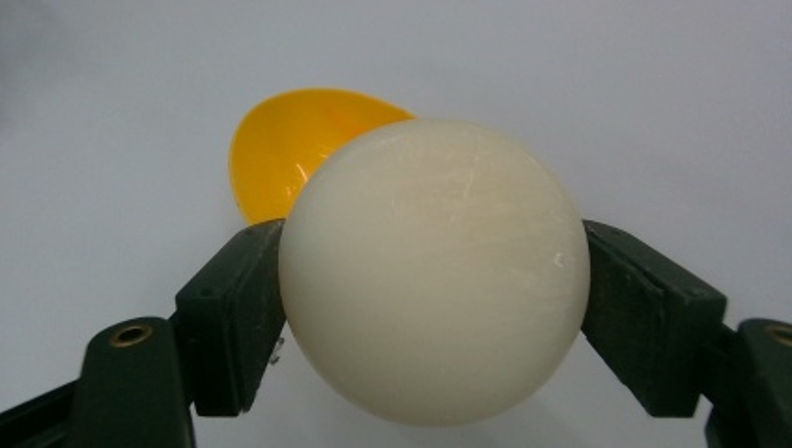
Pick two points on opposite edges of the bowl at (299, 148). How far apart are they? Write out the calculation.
Actual size ≈ 6.2 cm
Edges: (232, 191), (357, 93)
Size in pixels = √((357 − 232)² + (191 − 93)²) = 159 px
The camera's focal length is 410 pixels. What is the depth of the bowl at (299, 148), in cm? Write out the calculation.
Distance = focal length × actual size ÷ size in pixels = 410 × 6.2 ÷ 159 = 16.0 cm
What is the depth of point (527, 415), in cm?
15.7
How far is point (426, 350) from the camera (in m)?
0.077
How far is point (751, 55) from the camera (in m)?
0.217
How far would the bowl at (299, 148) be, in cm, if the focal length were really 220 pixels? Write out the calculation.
Distance = focal length × actual size ÷ size in pixels = 220 × 6.2 ÷ 159 = 8.6 cm
